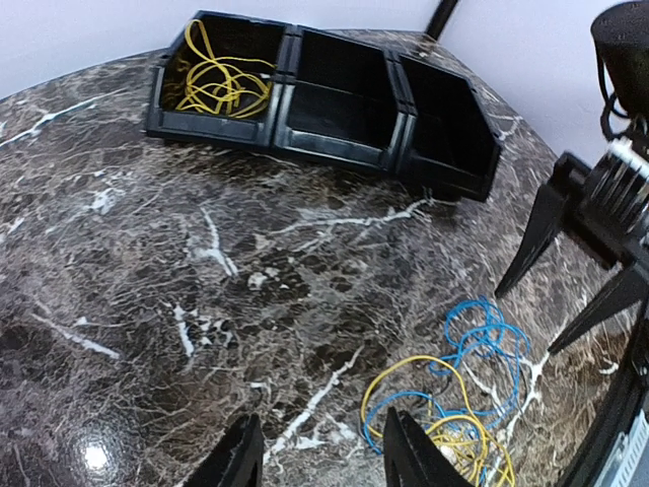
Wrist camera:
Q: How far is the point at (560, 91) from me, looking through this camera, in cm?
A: Close to 53.9 centimetres.
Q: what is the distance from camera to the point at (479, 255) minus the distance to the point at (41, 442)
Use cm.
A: About 18.5 centimetres.
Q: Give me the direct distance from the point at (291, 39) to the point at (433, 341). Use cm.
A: ~33.8 centimetres
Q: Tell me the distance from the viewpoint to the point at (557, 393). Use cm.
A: About 28.3 centimetres from the camera.
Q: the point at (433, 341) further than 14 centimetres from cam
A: yes
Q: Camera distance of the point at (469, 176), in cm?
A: Roughly 34.3 centimetres from the viewpoint.
